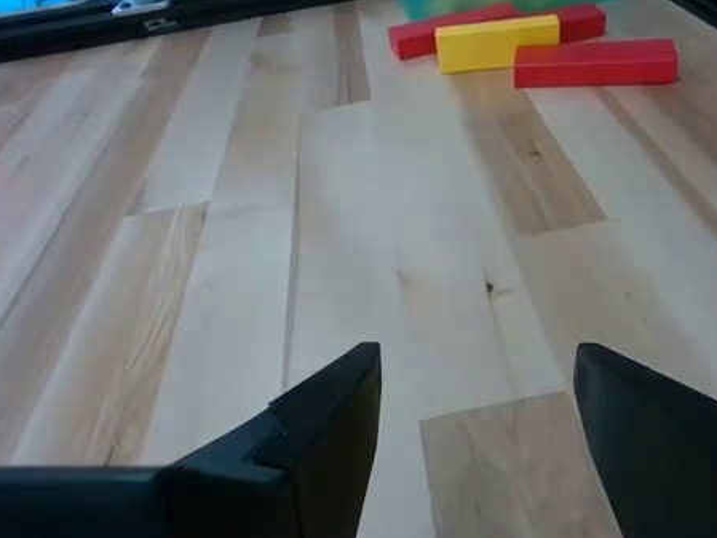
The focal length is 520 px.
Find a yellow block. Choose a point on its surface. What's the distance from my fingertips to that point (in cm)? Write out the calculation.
Where the fingertips would meet: pixel (482, 367), depth ≈ 11.0 cm
Yellow block: pixel (478, 47), depth ≈ 32.1 cm
Ahead = object depth - fingertip depth = 32.1 - 11.0 = 21.1 cm
Right of the fingertips ≈ 1.7 cm
Down from the fingertips ≈ -16.2 cm
Straight-line distance = √(ahead² + right² + down²) = √(21.1² + 1.7² + (-16.2)²) = 26.7 cm
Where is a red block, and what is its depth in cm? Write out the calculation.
Location: (637, 63)
Opposite edges: (514, 66), (677, 61)
Span in pixels = √((677 - 514)² + (66 - 61)²) = 163 px
True span ≈ 8.8 cm
Depth = focal length · true span / span in pixels = 520 · 8.8 / 163 = 28.1 cm
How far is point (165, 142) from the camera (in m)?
0.311
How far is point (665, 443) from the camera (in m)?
0.072
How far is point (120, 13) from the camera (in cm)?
45.4
